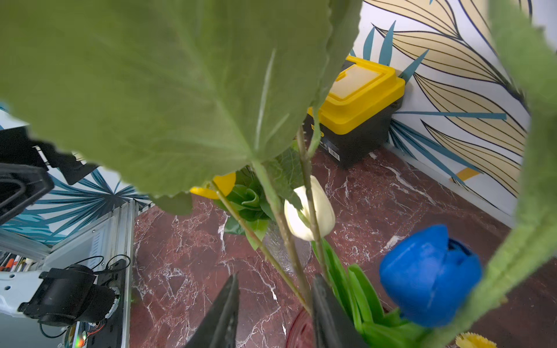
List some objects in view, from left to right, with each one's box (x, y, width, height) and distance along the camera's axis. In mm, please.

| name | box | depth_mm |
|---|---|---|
| white tulip flower | [284, 175, 52, 66] | 134 |
| black yellow toolbox | [304, 56, 101, 112] | 378 |
| blue tulip flower | [380, 225, 102, 102] | 83 |

